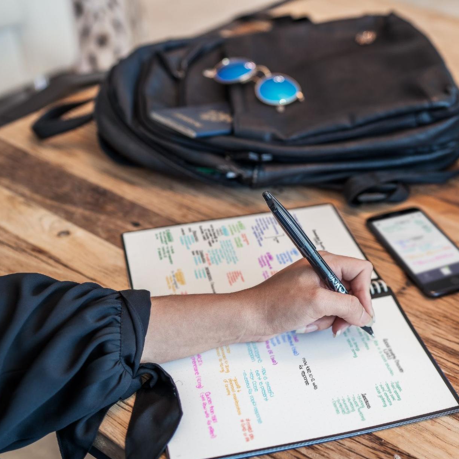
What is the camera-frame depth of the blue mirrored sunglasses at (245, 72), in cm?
92.9
